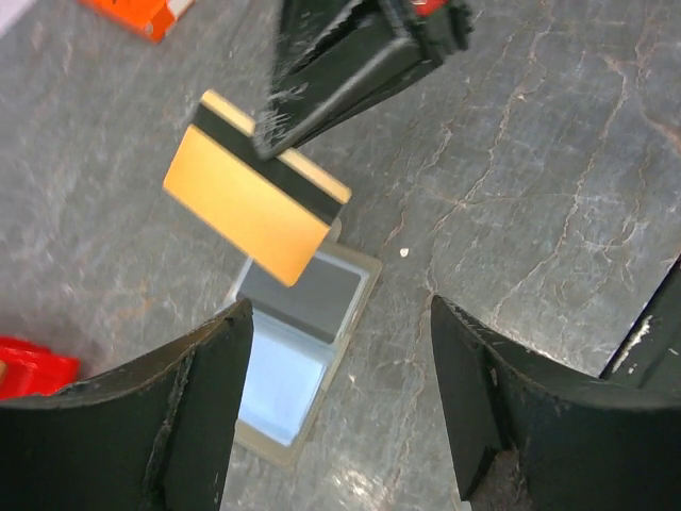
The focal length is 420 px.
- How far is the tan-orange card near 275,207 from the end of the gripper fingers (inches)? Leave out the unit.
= 2.5
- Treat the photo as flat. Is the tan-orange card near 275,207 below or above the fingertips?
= above
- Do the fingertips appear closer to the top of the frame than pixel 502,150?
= no
